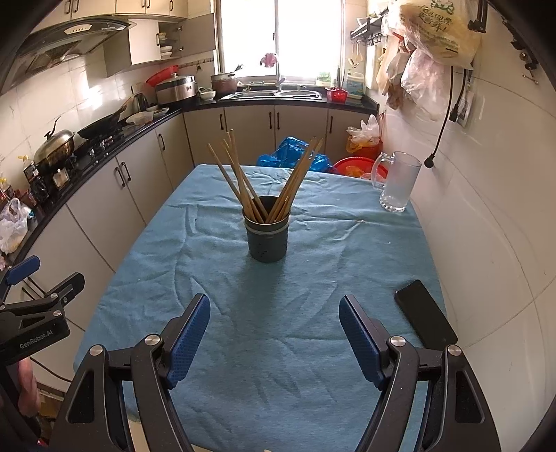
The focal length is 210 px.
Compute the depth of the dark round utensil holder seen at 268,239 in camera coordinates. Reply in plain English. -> The depth is 35.7 cm.
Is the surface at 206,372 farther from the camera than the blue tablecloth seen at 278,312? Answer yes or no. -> no
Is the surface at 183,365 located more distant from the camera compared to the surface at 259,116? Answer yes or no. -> no
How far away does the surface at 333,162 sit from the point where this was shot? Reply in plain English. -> 149.4 cm from the camera.
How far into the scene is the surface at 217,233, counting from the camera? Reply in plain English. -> Roughly 46.0 cm from the viewpoint.
